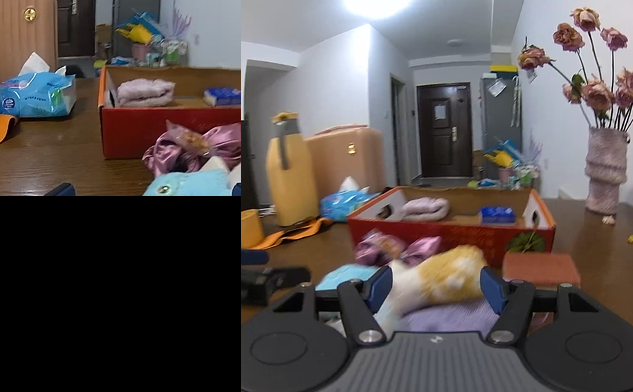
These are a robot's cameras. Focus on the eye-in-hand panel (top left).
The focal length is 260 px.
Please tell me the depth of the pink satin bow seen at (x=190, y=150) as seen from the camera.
10.3 inches
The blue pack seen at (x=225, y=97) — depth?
18.6 inches
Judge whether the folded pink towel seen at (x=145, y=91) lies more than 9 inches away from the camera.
yes
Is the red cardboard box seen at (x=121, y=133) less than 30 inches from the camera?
yes
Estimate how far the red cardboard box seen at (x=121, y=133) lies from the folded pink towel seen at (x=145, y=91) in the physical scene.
6.9 inches
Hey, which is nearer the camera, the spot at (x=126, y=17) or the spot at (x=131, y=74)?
the spot at (x=131, y=74)
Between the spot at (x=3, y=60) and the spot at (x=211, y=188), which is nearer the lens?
the spot at (x=211, y=188)
